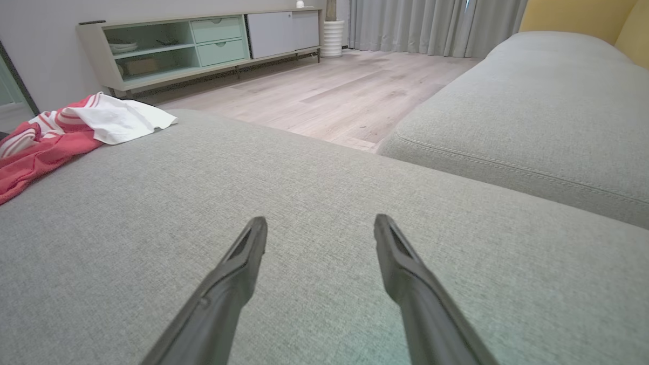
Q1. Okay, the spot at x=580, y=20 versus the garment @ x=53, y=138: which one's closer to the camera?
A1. The closer one is the garment @ x=53, y=138.

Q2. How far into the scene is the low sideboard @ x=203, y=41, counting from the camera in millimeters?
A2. 1902 millimeters from the camera.

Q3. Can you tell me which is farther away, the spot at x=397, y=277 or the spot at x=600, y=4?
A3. The spot at x=600, y=4 is the farther one.

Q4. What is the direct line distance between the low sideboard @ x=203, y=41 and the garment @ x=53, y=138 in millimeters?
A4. My estimate is 1940 millimeters.

